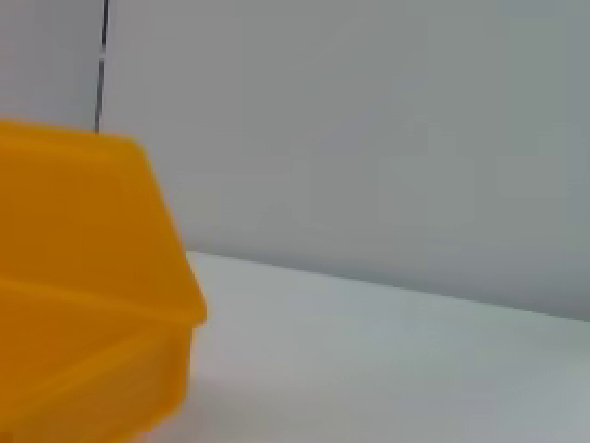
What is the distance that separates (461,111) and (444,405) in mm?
244

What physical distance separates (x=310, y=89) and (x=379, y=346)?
206 millimetres

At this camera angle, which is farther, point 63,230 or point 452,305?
point 452,305

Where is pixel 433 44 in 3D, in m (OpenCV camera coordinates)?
(0.084, -0.109, 0.798)

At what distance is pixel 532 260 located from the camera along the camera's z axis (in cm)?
79.8

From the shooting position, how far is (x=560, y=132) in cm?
78.0

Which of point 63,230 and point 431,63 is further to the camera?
point 431,63

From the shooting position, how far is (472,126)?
0.798 meters

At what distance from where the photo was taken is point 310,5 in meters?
0.820

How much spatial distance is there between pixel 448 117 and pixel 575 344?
166mm

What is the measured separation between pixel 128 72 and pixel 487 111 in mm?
239

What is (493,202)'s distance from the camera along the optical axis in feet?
2.625

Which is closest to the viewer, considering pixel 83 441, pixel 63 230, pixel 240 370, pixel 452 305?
pixel 83 441

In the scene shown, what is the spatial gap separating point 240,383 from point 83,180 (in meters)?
0.156

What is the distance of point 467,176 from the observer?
803 mm

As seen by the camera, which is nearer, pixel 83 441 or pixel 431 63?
pixel 83 441

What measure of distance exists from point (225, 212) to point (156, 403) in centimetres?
38.7

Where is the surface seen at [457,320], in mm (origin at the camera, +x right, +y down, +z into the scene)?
(92, 57, 747)

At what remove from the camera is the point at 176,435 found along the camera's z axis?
0.550 metres

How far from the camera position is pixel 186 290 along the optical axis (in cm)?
49.7

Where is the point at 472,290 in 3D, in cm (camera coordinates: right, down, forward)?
(10.9, 4.3, 81.2)

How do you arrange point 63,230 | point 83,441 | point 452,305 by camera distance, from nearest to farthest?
point 83,441, point 63,230, point 452,305

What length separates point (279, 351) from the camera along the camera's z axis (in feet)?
2.198
